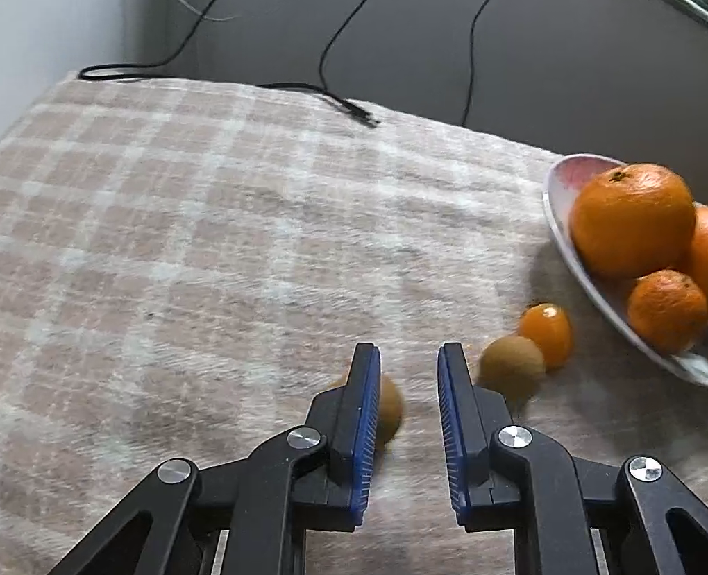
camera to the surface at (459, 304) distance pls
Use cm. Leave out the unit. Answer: 19.1
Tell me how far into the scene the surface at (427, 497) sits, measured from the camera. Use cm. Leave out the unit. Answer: 13.4
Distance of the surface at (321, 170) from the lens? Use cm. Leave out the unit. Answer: 22.9
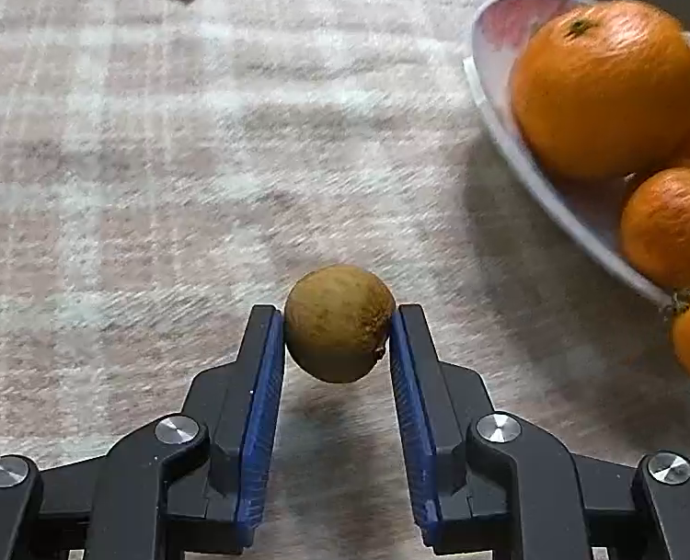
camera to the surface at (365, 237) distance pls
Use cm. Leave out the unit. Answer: 17.4
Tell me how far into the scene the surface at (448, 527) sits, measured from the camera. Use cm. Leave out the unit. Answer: 7.4
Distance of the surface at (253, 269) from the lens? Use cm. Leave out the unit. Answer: 15.8
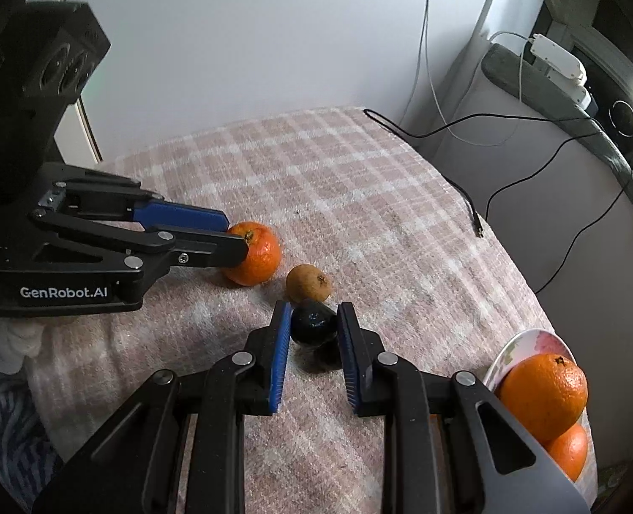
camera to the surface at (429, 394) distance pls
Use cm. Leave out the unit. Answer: 6.6
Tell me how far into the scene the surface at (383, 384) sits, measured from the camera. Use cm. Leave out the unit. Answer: 7.1
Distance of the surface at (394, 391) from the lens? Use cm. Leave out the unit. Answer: 6.5
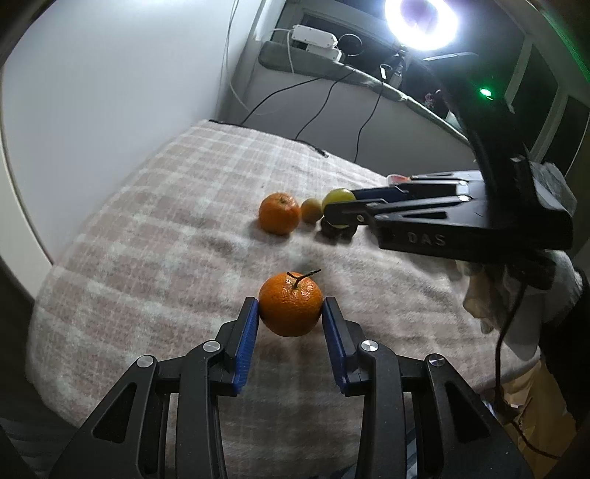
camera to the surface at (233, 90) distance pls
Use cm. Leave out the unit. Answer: 52.5
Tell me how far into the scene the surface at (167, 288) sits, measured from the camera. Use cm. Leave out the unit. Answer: 13.8
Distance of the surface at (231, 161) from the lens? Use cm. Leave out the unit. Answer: 27.9
